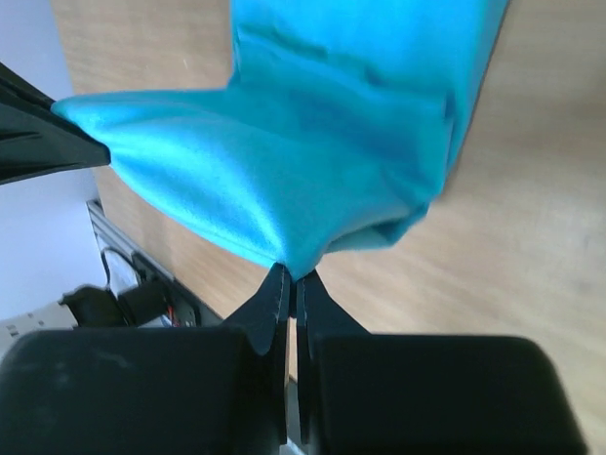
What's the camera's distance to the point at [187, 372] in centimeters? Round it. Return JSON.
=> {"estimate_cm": 3}
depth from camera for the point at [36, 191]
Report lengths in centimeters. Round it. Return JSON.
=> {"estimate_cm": 70}
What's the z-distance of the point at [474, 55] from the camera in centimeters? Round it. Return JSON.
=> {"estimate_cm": 18}
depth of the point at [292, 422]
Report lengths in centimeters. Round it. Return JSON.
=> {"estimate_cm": 11}
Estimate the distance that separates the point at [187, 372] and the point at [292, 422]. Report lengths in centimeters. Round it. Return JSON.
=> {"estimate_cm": 9}
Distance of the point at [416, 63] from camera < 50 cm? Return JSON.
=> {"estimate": true}
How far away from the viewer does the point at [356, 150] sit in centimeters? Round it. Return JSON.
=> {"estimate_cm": 22}
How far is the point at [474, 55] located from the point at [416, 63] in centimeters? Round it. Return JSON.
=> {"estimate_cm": 3}
